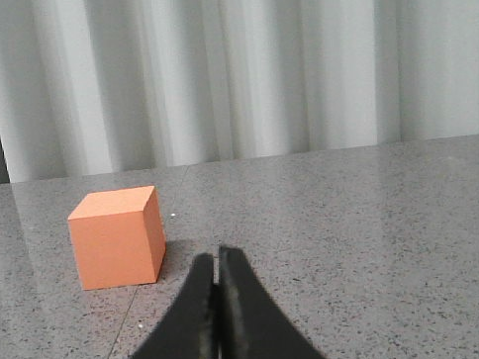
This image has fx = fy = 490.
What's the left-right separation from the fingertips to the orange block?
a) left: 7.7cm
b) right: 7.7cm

a

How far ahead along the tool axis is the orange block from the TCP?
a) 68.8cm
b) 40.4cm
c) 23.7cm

c

